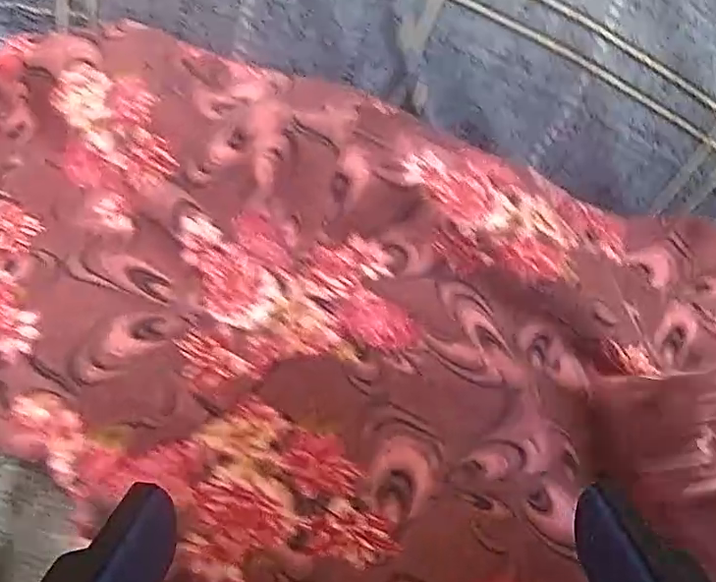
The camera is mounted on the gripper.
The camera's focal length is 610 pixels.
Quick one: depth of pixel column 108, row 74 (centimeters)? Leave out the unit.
20.9
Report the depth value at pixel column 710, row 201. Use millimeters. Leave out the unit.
263
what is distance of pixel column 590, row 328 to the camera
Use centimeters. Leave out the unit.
21.5
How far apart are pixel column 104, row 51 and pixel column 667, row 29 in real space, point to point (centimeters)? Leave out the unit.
23.4
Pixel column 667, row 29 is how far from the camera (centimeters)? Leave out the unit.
22.1
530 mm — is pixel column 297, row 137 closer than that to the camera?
Yes
